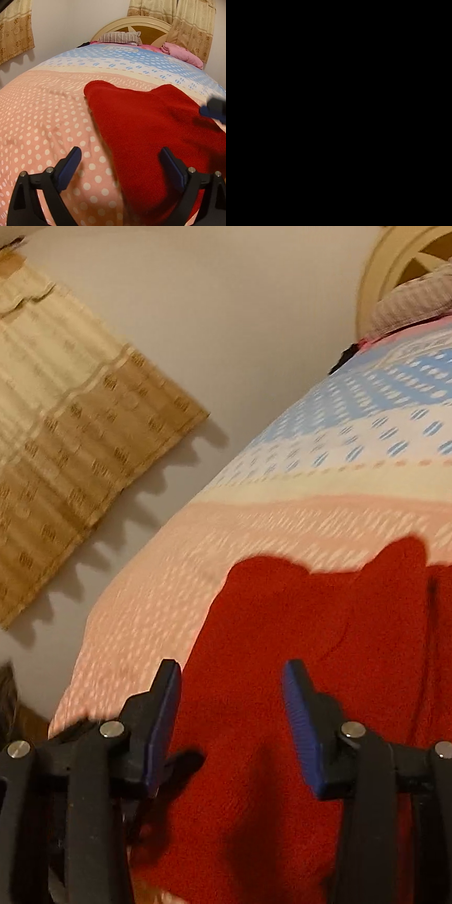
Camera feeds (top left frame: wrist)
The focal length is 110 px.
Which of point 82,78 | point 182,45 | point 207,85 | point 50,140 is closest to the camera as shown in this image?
point 50,140

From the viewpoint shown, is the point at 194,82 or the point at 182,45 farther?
the point at 182,45

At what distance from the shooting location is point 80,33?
59.09 inches

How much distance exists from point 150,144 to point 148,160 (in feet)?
0.07

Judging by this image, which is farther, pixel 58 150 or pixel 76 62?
pixel 76 62

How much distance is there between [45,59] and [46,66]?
123.1 cm

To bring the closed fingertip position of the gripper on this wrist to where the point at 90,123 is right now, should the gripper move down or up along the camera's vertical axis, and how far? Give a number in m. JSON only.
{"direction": "up", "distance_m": 0.024}

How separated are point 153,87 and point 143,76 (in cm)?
8.0

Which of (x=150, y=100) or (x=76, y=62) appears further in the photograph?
(x=76, y=62)

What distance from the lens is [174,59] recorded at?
891mm

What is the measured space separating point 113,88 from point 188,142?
0.547 ft

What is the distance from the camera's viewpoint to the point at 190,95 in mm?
299

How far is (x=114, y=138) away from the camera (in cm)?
12.6

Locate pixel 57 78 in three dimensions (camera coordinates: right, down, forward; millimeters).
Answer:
(-194, -122, 321)

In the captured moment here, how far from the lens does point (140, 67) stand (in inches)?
17.23

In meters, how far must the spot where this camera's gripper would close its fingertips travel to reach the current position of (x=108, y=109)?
0.06

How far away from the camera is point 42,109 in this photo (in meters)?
0.20

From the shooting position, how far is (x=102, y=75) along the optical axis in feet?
1.13

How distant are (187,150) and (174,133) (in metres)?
0.03

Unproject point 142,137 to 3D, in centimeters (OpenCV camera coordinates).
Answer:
(3.4, 3.0, 11.9)

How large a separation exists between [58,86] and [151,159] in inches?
11.88

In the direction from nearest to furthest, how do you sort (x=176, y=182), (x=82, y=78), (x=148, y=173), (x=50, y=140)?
(x=176, y=182) < (x=148, y=173) < (x=50, y=140) < (x=82, y=78)

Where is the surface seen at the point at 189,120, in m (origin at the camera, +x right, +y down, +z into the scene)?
(0.116, 0.010, 0.131)

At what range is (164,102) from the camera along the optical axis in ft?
0.57

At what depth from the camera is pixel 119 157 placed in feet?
0.36

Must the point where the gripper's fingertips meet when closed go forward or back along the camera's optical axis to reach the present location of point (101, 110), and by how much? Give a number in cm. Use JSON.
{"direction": "forward", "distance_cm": 3.1}

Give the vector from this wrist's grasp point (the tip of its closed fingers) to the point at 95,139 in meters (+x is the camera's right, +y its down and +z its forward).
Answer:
(-0.035, 0.000, 0.033)
